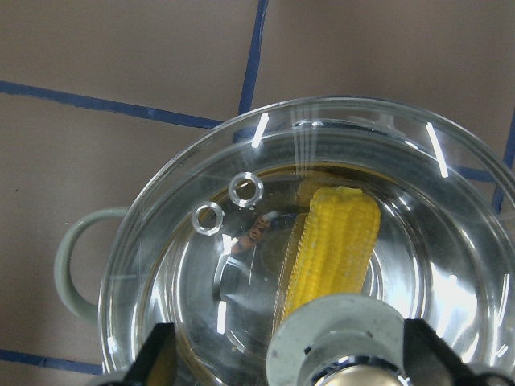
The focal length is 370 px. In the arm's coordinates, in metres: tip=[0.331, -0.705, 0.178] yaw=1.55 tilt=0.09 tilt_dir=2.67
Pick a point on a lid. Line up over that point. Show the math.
Lid: pixel (206, 244)
Where the gripper would land: (283, 314)
Gap right in the picture ≈ -0.049 m
Gap up in the picture ≈ 0.017 m
Picture right, in the arm's axes = (cos(yaw), sin(yaw)) = (cos(1.55), sin(1.55)) = (0.021, 1.000)
Picture up, in the arm's axes = (-sin(yaw), cos(yaw)) = (-1.000, 0.021)
Move = gap right * picture right + gap up * picture up = -0.049 * (0.021, 1.000) + 0.017 * (-1.000, 0.021) = (-0.018, -0.049) m
Goal = tip + move = (0.331, -0.705) + (-0.018, -0.049) = (0.313, -0.754) m
Length of the move = sqrt((-0.018)^2 + (-0.049)^2) = 0.052 m
Lined up before the move (within 0.02 m)? 0.052 >= 0.02, so no
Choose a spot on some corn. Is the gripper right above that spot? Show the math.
Corn: pixel (340, 229)
Where the gripper would land: (283, 314)
Gap right in the picture ≈ 0.043 m
Gap up in the picture ≈ 0.032 m
Picture right, in the arm's axes = (cos(yaw), sin(yaw)) = (cos(1.55), sin(1.55)) = (0.021, 1.000)
Picture up, in the arm's axes = (-sin(yaw), cos(yaw)) = (-1.000, 0.021)
Move = gap right * picture right + gap up * picture up = 0.043 * (0.021, 1.000) + 0.032 * (-1.000, 0.021) = (-0.031, 0.044) m
Goal = tip + move = (0.331, -0.705) + (-0.031, 0.044) = (0.300, -0.661) m
Length of the move = sqrt((-0.031)^2 + 0.044^2) = 0.054 m
Lined up (within 0.02 m)? 0.054 >= 0.02, so no
